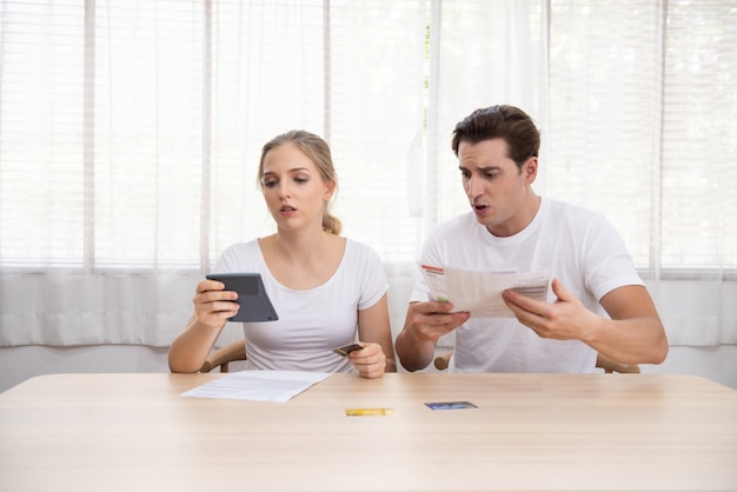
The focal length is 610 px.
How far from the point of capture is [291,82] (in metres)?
2.99

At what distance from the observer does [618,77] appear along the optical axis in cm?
304

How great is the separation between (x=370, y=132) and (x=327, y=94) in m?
0.28

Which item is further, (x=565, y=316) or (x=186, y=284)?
(x=186, y=284)

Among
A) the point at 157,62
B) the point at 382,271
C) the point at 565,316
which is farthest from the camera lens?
the point at 157,62

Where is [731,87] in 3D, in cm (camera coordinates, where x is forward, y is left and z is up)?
(304, -181, 79)

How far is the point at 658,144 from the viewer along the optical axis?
9.98ft

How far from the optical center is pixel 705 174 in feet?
10.1

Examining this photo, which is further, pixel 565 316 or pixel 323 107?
pixel 323 107

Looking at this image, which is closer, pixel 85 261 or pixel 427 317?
pixel 427 317

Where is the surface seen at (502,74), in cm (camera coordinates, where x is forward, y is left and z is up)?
(300, -66, 84)

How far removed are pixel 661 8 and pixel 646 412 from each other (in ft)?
8.07

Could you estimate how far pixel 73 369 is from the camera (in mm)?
3029

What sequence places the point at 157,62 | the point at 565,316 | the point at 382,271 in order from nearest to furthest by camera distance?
the point at 565,316 < the point at 382,271 < the point at 157,62

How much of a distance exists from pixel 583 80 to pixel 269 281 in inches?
77.3

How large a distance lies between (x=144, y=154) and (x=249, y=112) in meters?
0.55

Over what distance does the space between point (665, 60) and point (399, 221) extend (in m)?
1.56

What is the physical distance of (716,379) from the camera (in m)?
3.12

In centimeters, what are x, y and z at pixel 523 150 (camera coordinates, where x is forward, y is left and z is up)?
(202, -51, 32)

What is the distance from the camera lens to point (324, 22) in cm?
300

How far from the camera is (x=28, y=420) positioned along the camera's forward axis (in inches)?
48.3

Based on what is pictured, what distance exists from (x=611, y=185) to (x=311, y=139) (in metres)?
1.69

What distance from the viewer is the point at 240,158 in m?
2.99
